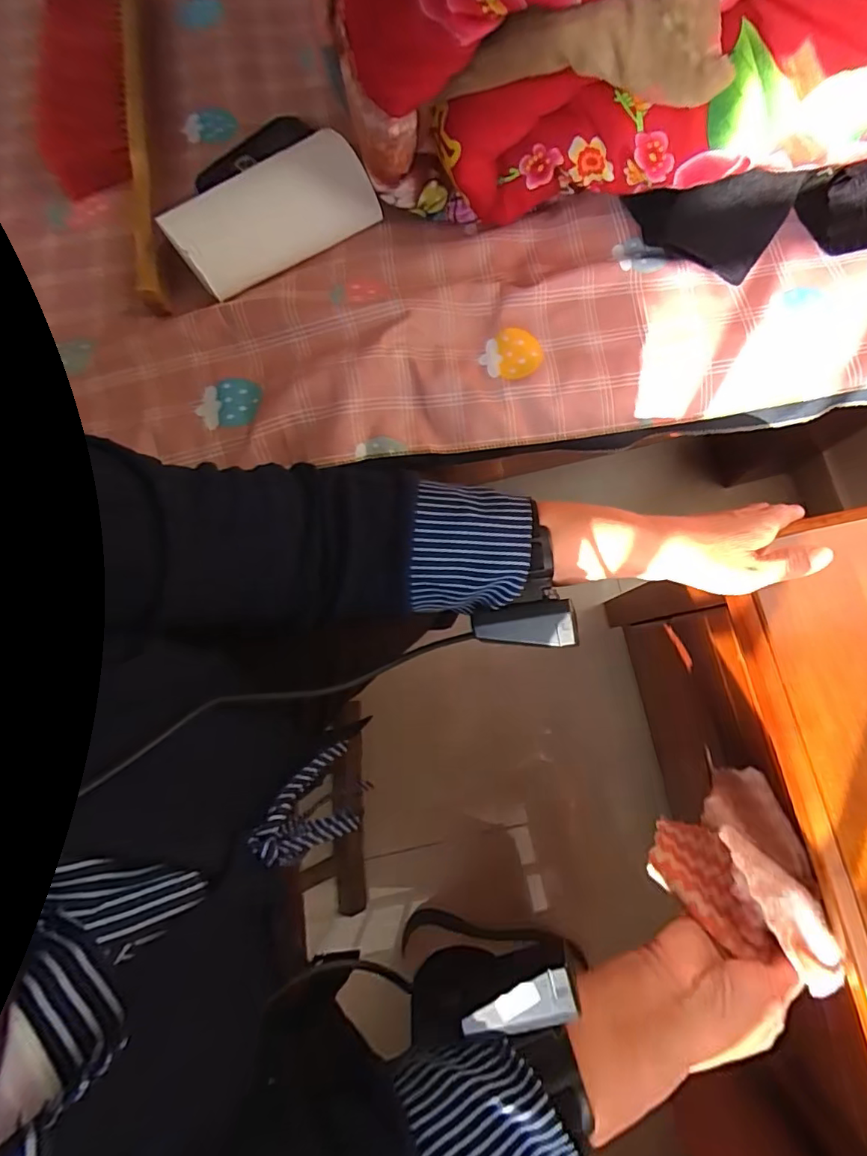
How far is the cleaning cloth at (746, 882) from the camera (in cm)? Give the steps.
Opposite edges: (659, 821), (834, 994)
True size ≈ 18.5 cm
Size in pixels = √((834 - 659)² + (994 - 821)²) = 246 px
Focal length ≈ 520 px
Distance from the camera = focal length × true size / size in pixels = 520 × 18.5 / 246 = 39.1 cm
